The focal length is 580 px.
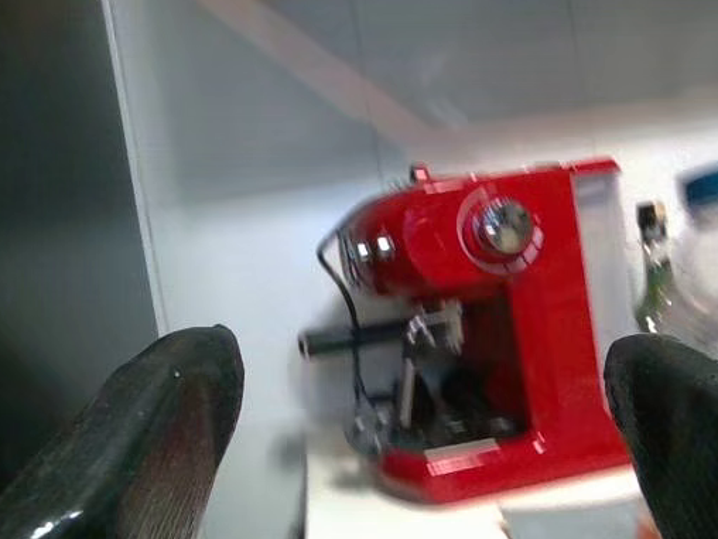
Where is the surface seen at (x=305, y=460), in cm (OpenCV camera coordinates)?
(-6.2, 22.3, 65.8)

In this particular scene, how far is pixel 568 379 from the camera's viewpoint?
0.487 meters

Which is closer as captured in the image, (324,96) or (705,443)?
(705,443)

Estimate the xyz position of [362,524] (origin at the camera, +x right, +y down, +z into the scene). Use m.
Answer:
(0.003, 0.209, 0.458)

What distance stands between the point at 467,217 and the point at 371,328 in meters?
0.152

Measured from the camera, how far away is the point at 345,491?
540 mm

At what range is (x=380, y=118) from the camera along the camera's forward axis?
2.345ft

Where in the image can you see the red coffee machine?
[491,324]

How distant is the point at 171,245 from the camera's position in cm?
67.0

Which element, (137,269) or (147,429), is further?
(137,269)

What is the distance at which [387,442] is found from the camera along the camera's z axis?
0.511 metres

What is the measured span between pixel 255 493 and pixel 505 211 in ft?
1.434

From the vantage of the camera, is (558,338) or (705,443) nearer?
(705,443)

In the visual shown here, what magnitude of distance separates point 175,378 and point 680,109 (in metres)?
0.924

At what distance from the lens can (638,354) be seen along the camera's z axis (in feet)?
0.290

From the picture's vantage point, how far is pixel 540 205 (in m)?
0.486

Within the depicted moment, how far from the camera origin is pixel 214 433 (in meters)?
0.087

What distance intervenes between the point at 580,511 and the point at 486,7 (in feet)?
2.083
